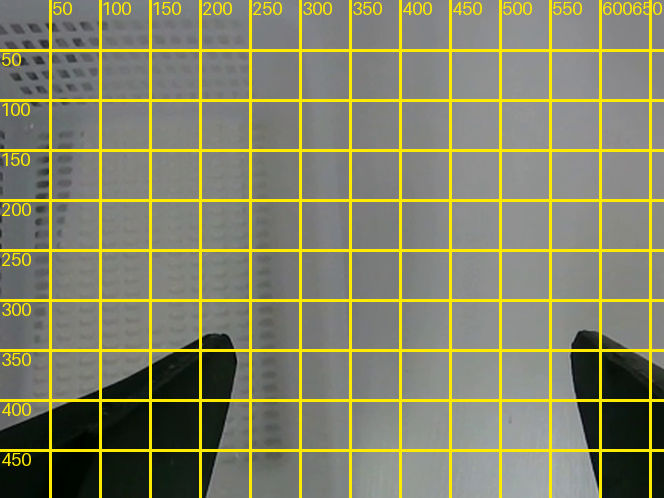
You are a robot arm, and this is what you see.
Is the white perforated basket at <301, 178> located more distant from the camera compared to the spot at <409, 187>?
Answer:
no
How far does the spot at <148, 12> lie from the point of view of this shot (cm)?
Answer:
39
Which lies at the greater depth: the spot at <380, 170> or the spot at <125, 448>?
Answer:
spot at <380, 170>
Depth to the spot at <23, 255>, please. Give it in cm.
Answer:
46
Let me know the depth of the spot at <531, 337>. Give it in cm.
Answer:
45
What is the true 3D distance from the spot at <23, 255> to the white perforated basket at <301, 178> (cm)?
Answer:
22
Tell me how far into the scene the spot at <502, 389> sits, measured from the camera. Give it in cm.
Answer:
44
